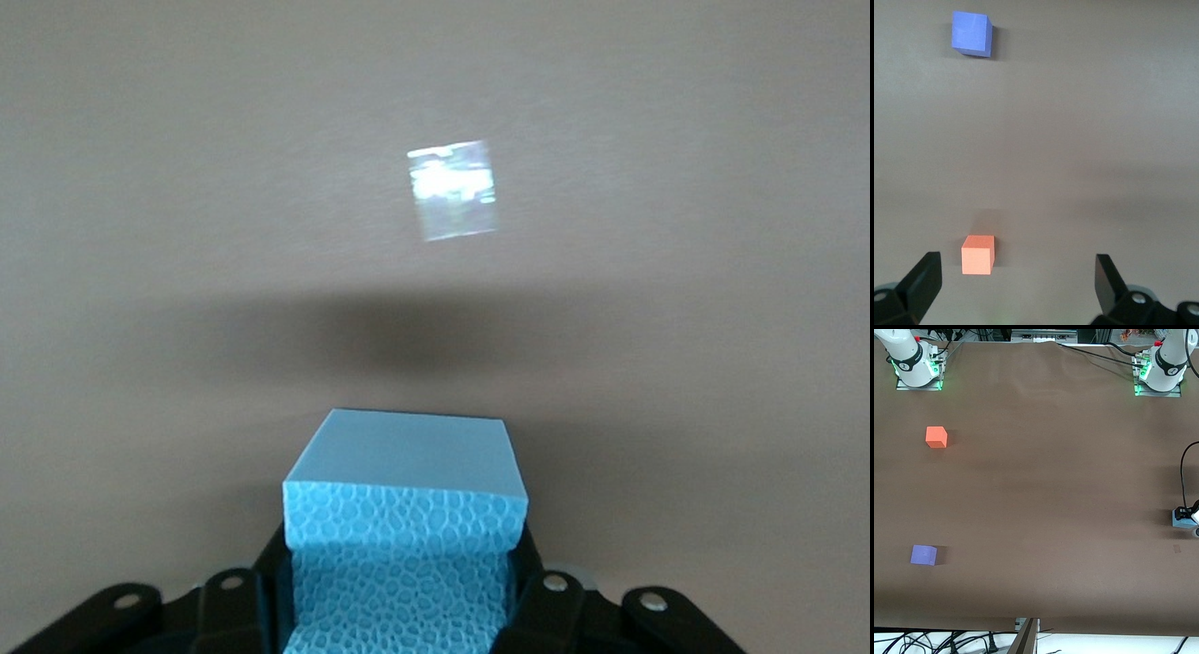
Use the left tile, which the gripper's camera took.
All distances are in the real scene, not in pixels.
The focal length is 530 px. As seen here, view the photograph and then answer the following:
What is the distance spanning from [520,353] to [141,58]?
5.94 inches

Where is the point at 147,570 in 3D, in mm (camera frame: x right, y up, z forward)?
(-104, -84, 186)

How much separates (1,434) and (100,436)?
1.29 inches

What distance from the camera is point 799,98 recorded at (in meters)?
0.168

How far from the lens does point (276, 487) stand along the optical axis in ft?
0.599

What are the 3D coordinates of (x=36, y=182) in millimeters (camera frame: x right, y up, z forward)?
(-127, 47, 164)

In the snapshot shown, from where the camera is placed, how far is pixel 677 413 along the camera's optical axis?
18.3cm

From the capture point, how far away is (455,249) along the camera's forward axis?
0.172 meters

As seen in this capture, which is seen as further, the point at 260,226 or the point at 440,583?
the point at 260,226

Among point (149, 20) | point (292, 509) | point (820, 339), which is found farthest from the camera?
point (820, 339)

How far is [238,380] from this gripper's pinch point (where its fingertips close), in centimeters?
7.4

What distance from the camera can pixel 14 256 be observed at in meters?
0.168

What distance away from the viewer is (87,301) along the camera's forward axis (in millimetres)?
171

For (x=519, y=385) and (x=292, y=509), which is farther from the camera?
(x=519, y=385)

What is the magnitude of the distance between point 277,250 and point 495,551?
0.367ft

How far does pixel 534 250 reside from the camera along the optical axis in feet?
0.567

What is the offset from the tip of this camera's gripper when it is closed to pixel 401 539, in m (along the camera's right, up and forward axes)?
(0.001, 0.011, -0.033)

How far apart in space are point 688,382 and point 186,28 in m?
0.198

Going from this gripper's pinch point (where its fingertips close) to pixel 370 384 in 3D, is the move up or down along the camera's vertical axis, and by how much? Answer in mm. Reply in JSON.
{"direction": "up", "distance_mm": 45}

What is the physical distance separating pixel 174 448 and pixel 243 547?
0.141ft

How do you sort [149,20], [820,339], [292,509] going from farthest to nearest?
[820,339] > [149,20] > [292,509]

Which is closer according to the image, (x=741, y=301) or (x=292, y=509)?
(x=292, y=509)

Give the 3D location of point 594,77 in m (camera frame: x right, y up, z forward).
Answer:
(0.049, 0.080, 0.165)

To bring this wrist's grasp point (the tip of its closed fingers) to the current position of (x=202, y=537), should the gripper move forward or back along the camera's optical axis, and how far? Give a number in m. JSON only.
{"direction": "forward", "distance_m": 0.020}

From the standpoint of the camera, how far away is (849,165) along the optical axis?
6.75 inches

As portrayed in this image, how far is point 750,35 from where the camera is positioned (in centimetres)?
16.4
